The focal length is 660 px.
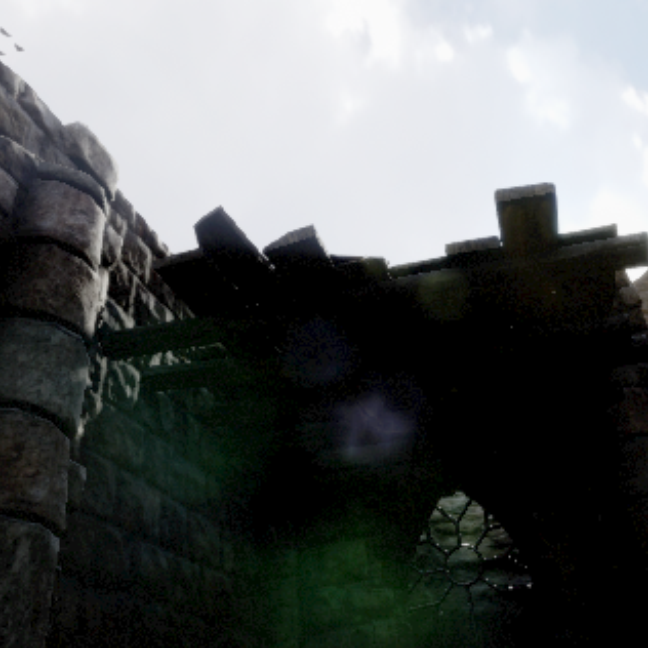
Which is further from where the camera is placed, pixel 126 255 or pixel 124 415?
pixel 126 255

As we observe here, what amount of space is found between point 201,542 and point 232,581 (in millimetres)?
695

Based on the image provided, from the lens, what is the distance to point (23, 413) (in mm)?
3899

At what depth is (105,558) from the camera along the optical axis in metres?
5.17

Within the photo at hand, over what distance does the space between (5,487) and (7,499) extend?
66 mm

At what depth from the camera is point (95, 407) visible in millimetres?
5491

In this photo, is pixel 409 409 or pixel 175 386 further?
pixel 409 409

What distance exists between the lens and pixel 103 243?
5525 millimetres

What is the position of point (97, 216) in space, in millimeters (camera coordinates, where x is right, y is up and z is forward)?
(-1666, 802, 5074)

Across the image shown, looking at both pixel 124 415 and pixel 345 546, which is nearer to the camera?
pixel 124 415

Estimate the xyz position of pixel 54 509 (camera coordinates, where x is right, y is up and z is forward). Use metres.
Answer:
(-1.49, -1.04, 3.85)

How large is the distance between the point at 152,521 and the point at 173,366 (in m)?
1.36

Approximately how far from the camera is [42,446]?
3906mm

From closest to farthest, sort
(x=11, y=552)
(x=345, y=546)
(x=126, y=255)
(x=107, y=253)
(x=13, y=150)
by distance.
(x=11, y=552) → (x=13, y=150) → (x=107, y=253) → (x=126, y=255) → (x=345, y=546)

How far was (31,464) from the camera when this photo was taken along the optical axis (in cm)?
381

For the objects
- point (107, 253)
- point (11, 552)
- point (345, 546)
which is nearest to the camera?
point (11, 552)

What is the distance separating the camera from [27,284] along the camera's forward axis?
4.37 m

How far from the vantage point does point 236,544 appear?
723 cm

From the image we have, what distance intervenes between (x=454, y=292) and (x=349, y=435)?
104 inches

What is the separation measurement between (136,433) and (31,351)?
1998 millimetres

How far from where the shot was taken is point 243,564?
7.24 meters

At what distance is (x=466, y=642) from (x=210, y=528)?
460cm

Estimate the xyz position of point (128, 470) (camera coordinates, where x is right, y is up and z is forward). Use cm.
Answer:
(-162, -123, 571)
